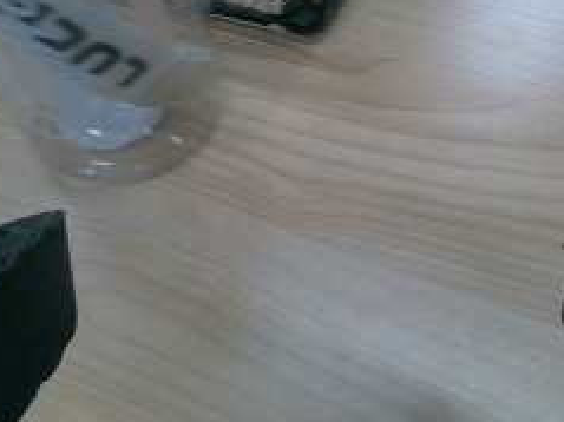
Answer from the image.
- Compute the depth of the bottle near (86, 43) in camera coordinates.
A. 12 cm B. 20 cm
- A
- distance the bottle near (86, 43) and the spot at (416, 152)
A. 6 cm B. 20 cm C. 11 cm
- C
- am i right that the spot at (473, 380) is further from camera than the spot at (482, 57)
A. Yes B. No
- B
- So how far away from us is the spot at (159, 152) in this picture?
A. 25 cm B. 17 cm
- B
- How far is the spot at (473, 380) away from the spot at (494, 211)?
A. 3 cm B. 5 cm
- B
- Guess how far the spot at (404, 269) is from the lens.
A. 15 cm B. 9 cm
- A
